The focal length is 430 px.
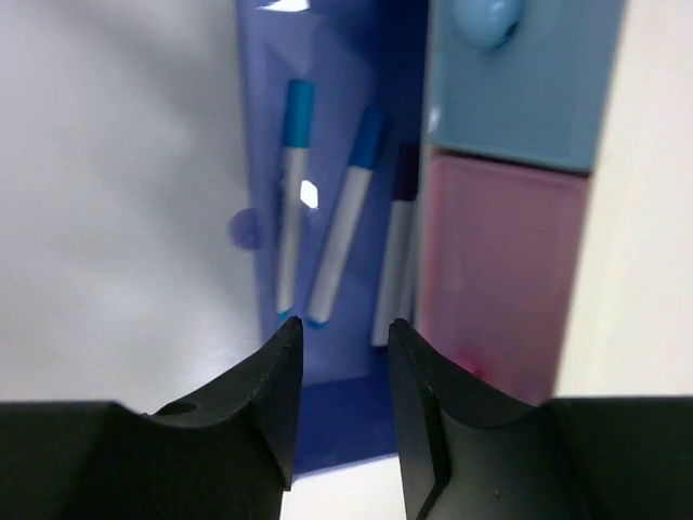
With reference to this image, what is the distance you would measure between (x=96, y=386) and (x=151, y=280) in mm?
68

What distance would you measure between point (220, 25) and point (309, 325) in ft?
0.522

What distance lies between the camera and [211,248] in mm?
223

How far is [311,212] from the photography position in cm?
23.2

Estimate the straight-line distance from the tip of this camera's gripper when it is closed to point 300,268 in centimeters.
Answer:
9.7

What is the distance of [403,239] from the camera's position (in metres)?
0.239

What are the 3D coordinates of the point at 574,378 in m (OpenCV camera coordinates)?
(0.055, 0.028, 0.106)

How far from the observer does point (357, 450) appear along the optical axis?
0.692 ft

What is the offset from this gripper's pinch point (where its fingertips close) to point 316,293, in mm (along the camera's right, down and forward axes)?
(-19, -6, 95)

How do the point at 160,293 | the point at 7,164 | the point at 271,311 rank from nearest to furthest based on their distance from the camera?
the point at 7,164 < the point at 160,293 < the point at 271,311

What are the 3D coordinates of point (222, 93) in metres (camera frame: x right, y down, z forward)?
(-0.063, -0.082, 0.202)

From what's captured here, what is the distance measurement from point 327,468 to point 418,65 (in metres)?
0.207

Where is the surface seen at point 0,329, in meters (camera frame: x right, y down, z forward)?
(-0.173, 0.032, 0.206)

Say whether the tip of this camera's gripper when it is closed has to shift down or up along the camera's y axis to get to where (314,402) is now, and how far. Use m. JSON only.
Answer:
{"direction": "down", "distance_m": 0.057}

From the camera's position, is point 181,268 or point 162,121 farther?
point 181,268

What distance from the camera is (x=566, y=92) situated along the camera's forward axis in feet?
0.306

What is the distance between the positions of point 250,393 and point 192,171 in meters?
0.157

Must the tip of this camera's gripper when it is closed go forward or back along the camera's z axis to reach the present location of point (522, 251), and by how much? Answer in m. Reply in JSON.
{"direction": "back", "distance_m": 0.035}

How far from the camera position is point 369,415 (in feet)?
0.771

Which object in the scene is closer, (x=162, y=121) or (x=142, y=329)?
(x=162, y=121)

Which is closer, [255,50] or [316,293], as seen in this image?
[255,50]

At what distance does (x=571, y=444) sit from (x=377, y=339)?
225mm

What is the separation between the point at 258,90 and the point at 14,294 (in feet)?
0.503

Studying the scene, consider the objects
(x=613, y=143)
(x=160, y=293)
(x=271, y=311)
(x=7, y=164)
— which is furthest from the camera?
(x=271, y=311)

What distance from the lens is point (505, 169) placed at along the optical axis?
11.7 cm

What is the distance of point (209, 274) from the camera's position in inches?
8.96

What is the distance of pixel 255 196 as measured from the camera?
0.221 metres
